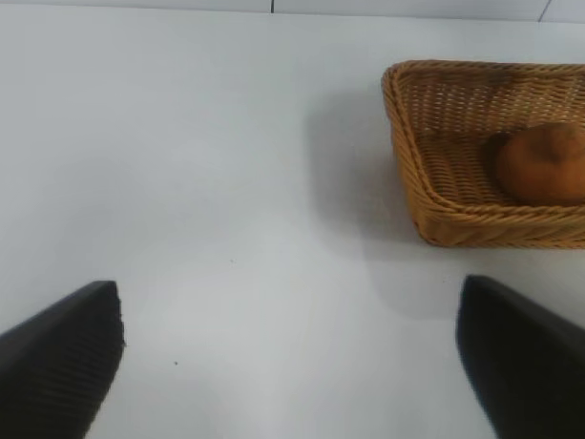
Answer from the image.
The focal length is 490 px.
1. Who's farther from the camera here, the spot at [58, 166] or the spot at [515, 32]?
the spot at [515, 32]
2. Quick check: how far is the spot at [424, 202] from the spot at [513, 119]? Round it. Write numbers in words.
nine inches
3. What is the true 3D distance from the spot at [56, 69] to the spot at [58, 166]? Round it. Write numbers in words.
six inches
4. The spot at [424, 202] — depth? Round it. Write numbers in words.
fifteen inches
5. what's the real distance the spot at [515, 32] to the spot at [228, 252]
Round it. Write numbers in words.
twenty-one inches
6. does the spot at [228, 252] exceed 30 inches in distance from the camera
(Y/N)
N
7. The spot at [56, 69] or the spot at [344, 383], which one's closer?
the spot at [344, 383]
